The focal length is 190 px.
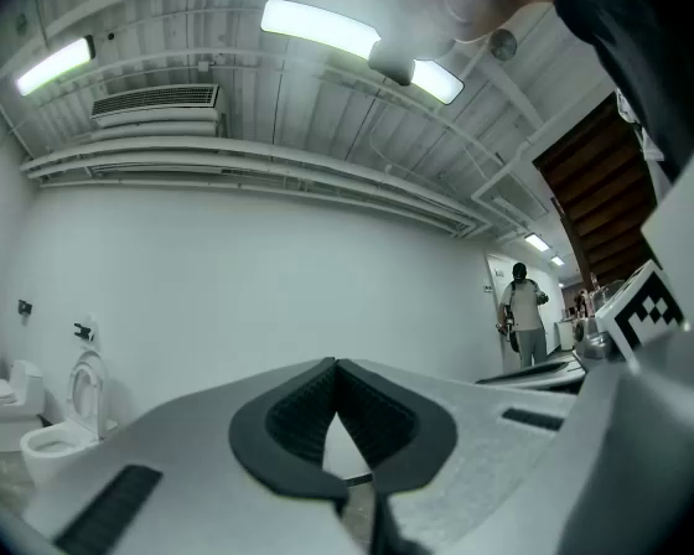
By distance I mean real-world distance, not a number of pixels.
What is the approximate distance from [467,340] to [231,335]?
2565 mm

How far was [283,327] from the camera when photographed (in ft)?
4.445

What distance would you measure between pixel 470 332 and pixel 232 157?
3.199m

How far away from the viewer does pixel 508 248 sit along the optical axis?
3379 millimetres

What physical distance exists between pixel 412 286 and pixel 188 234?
2.209 metres

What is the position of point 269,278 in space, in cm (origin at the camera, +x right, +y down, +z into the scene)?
(-62.2, 0.8, 142.8)

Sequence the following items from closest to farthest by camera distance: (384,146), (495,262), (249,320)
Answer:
(249,320) < (384,146) < (495,262)

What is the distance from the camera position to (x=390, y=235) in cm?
210.8

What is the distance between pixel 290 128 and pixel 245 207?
0.890 metres

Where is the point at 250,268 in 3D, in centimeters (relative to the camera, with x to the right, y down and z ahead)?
(-77.0, -7.2, 138.9)

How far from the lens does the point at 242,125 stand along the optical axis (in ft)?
4.241

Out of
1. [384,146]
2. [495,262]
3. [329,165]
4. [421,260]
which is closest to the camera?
[329,165]

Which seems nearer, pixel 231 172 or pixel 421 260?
pixel 231 172

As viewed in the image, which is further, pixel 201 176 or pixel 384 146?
pixel 384 146

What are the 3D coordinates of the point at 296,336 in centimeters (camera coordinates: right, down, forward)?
(-38.3, 45.7, 137.5)

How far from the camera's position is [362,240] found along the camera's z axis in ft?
6.286

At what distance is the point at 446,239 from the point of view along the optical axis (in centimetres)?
256.5

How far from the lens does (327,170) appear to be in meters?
1.659

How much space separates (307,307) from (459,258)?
231.7cm

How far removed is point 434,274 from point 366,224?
3.412 feet

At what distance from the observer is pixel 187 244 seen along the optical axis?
122.3 centimetres

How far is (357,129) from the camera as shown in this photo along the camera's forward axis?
154.4cm

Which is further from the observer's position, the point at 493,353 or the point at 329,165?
the point at 493,353
